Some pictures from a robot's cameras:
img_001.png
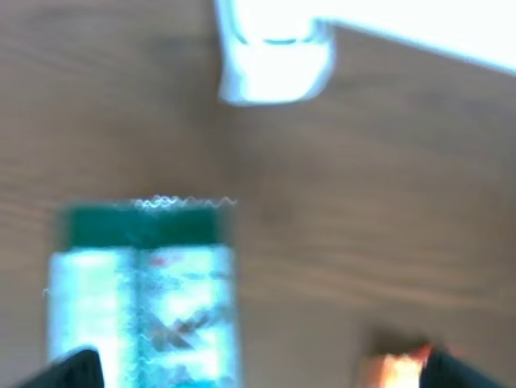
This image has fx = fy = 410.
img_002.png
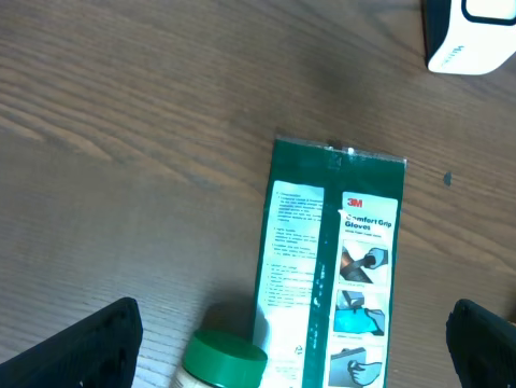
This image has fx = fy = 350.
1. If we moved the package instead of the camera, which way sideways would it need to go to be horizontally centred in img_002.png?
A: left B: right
A: left
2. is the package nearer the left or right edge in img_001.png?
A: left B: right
A: left
